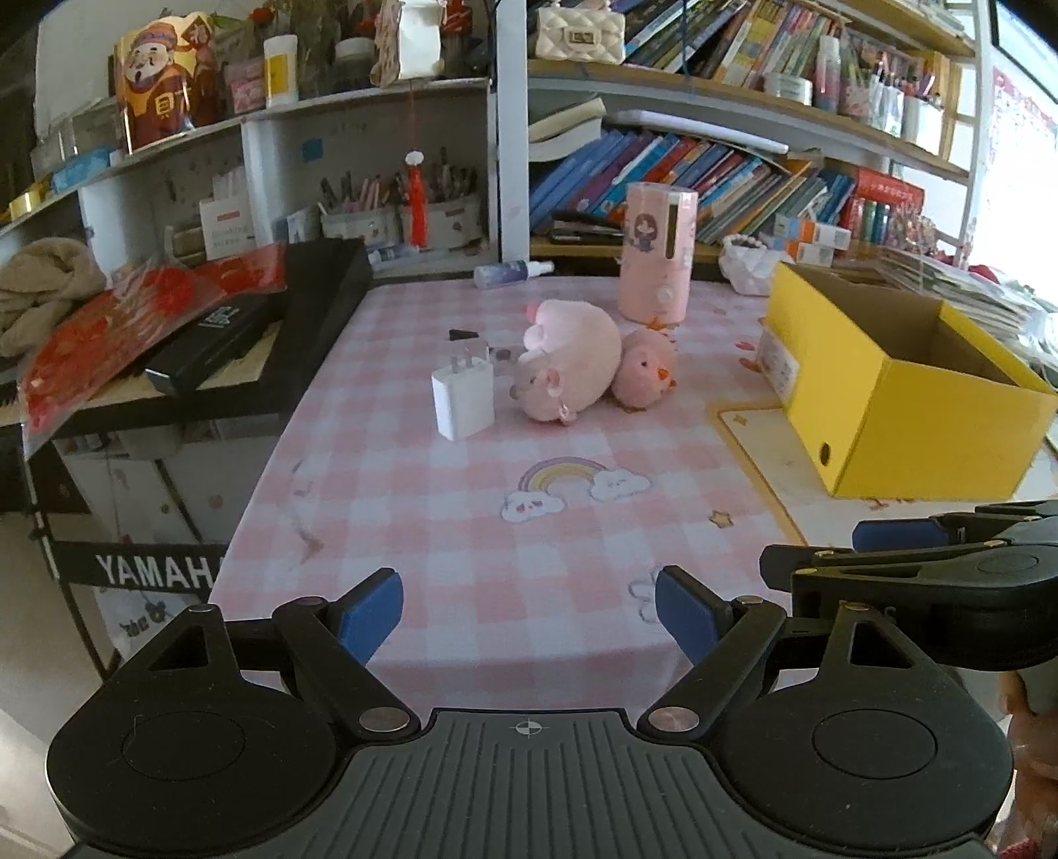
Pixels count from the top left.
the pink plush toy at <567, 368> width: 0.075 m.
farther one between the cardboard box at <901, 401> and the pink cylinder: The pink cylinder.
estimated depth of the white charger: 0.360 m.
